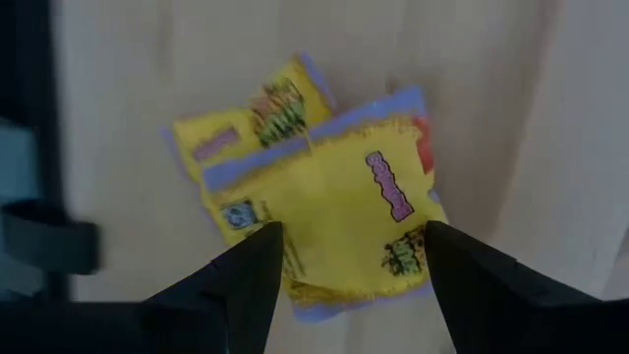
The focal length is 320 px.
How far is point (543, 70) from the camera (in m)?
0.11
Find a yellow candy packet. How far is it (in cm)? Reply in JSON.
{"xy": [217, 137], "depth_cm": 11.5}
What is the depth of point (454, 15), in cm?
10.8
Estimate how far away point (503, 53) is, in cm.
10.8
